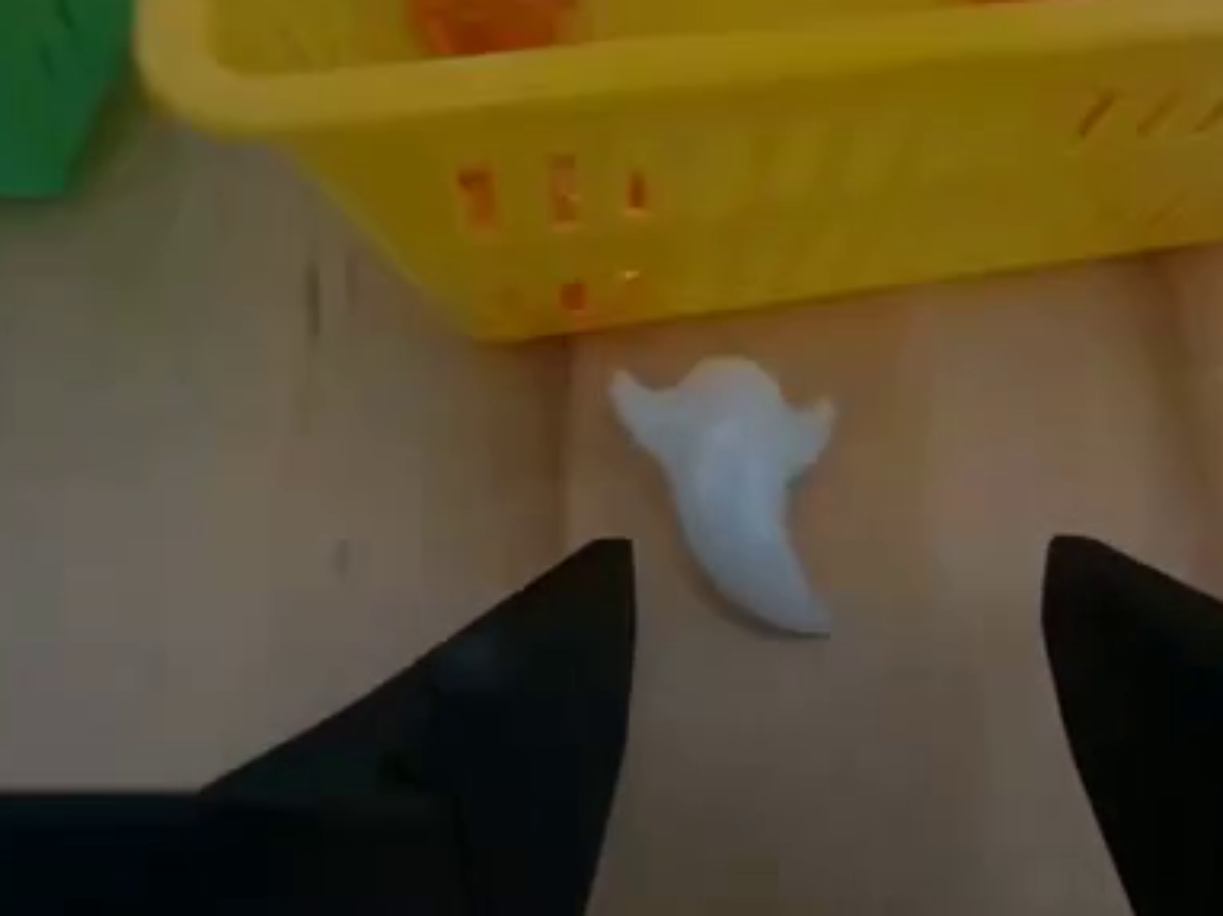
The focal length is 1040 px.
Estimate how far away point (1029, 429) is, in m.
0.13
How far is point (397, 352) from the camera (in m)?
0.12
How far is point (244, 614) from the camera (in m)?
0.11
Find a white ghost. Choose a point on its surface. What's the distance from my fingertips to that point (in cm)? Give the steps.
Where the fingertips would meet: pixel (835, 580), depth: about 10.9 cm
White ghost: pixel (732, 442), depth: about 11.0 cm
Forward = object depth - fingertip depth = 11.0 - 10.9 = 0.1 cm
Right of the fingertips: about -1.1 cm
Down from the fingertips: about -1.4 cm
Straight-line distance = sqrt(forward^2 + right^2 + down^2) = sqrt(0.1^2 + (-1.1)^2 + (-1.4)^2) = 1.8 cm
